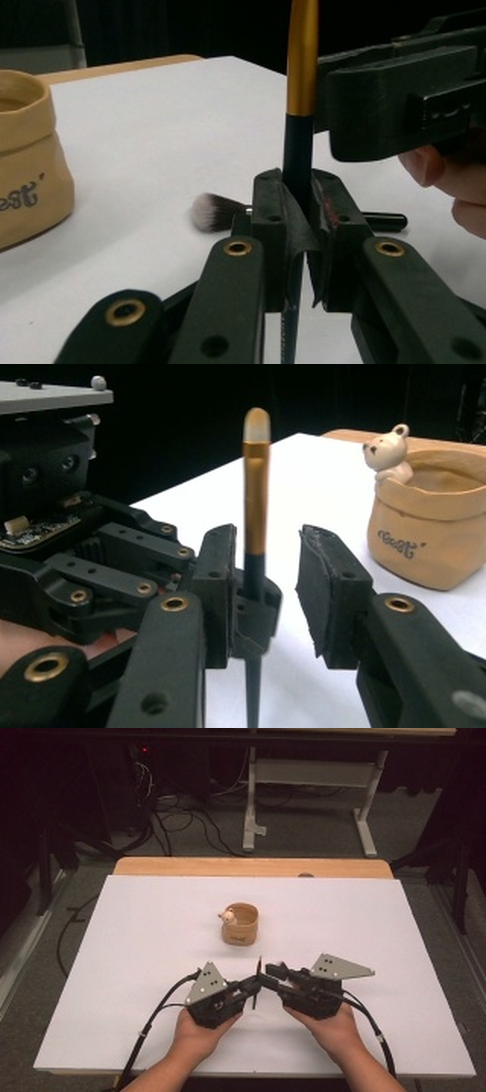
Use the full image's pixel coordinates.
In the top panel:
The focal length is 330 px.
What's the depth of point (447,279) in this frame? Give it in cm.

It's roughly 20.1 cm from the lens.

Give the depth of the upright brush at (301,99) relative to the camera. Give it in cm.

Estimated at 8.1 cm.

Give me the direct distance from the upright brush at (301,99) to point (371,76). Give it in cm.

They're about 1.7 cm apart.

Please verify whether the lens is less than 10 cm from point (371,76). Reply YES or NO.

YES

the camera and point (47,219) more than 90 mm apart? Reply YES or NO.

YES

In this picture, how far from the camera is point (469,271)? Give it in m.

About 0.208 m.

